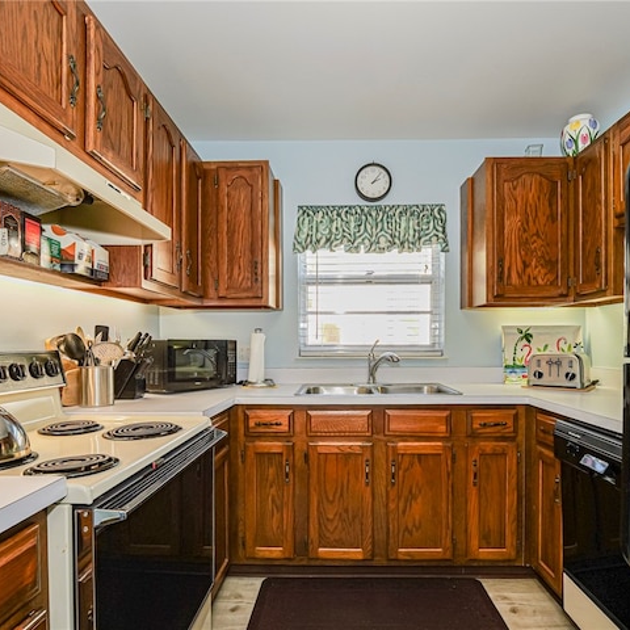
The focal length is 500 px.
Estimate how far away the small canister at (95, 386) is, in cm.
207.5
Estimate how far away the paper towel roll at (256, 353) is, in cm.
297.1
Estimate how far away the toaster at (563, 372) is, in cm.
274.6
